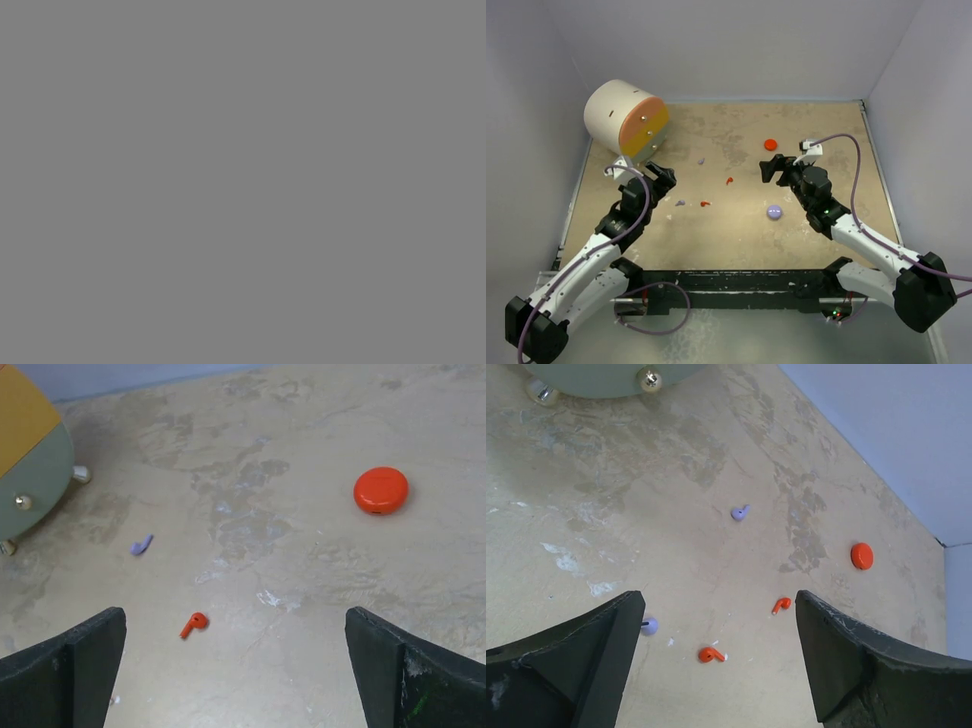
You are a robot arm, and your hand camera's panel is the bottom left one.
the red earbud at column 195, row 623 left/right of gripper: Left.
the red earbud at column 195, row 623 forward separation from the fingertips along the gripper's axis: 11.4cm.
